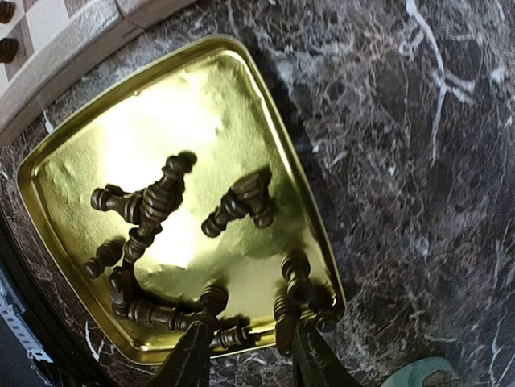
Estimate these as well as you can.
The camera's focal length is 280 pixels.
As viewed from the wrist camera, by how much is the gold tray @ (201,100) above or below the gripper's line?
A: up 7.3 centimeters
B: down 7.3 centimeters
A
Forward gap along the gripper's pointing direction between gripper tips and the gold tray?
A: 7.8 centimeters
B: 14.8 centimeters
A
Does the gold tray appear on the left or right relative to the tool tip?
A: left
B: right
A
